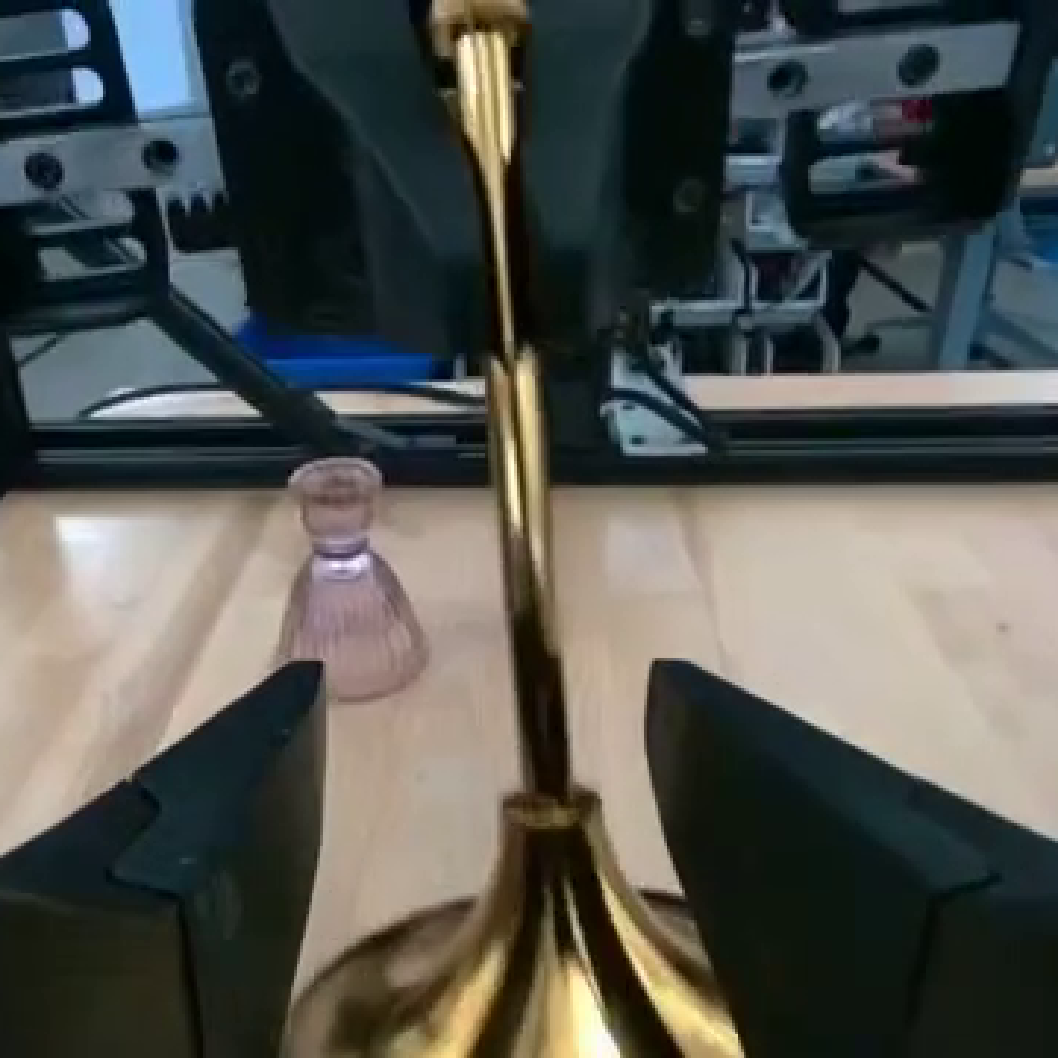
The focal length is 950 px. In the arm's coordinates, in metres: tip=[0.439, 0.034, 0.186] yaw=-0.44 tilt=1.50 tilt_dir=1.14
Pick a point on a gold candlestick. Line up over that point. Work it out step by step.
Gold candlestick: pixel (551, 968)
Spot straight below the gripper: (482, 697)
Error right in the image ≈ 0.004 m
Error up in the image ≈ -0.019 m
Image right, in the arm's axes = (cos(yaw), sin(yaw)) = (cos(-0.44), sin(-0.44)) = (0.905, -0.426)
Image up, in the arm's axes = (-sin(yaw), cos(yaw)) = (0.426, 0.905)
Move = error right × image right + error up × image up = 0.004 × (0.905, -0.426) + (-0.019) × (0.426, 0.905) = (-0.004, -0.019) m
Goal = tip + move = (0.439, 0.034) + (-0.004, -0.019) = (0.435, 0.015) m
Length of the move = √((-0.004)² + (-0.019)²) = 0.019 m
Lined up already (within 0.02 m)? 0.019 < 0.02, so yes
